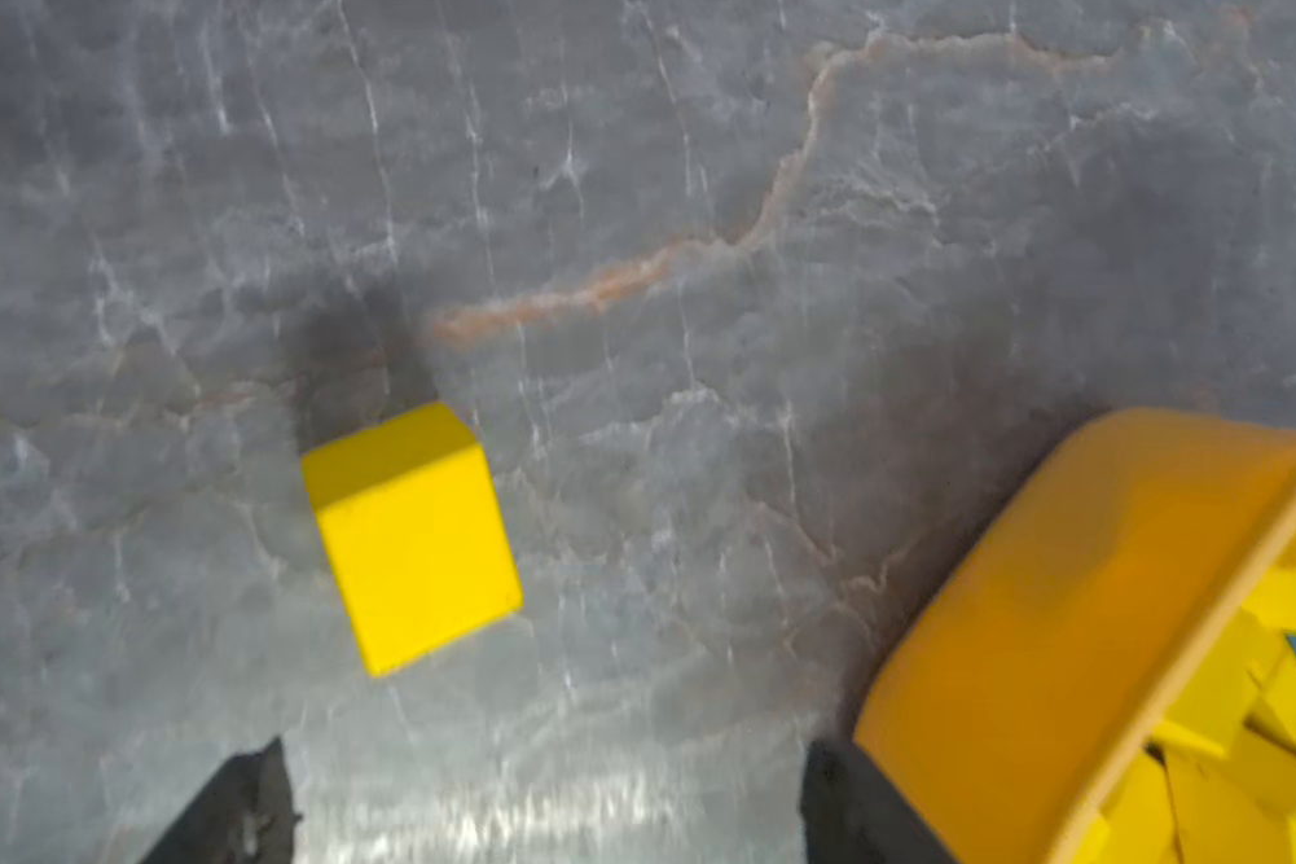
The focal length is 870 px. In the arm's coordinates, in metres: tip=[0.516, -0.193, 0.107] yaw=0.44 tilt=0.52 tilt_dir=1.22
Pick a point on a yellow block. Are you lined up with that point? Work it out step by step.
Yellow block: at (400, 481)
Where the gripper would land: (403, 588)
Error right in the image: about 0.000 m
Error up in the image: about 0.018 m
Image right, in the arm's axes = (cos(yaw), sin(yaw)) = (cos(0.44), sin(0.44)) = (0.905, 0.426)
Image up, in the arm's axes = (-sin(yaw), cos(yaw)) = (-0.426, 0.905)
Move = error right * image right + error up * image up = 0.000 * (0.905, 0.426) + 0.018 * (-0.426, 0.905) = (-0.008, 0.016) m
Goal = tip + move = (0.516, -0.193) + (-0.008, 0.016) = (0.508, -0.177) m
Distance to move = sqrt((-0.008)^2 + 0.016^2) = 0.018 m
Lined up (within 0.02 m)? 0.018 < 0.02, so yes
